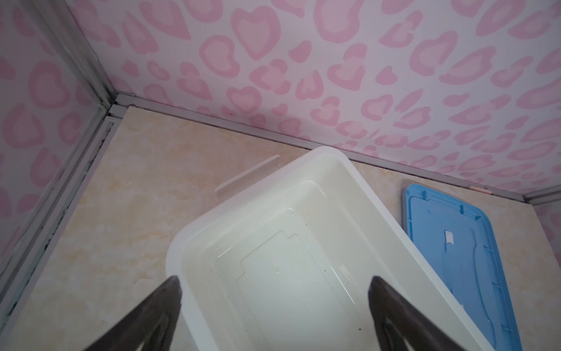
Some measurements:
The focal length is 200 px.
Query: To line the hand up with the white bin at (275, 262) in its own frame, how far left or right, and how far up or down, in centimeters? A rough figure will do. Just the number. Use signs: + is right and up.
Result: 1, -20
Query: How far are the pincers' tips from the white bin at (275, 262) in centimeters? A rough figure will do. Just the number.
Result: 27
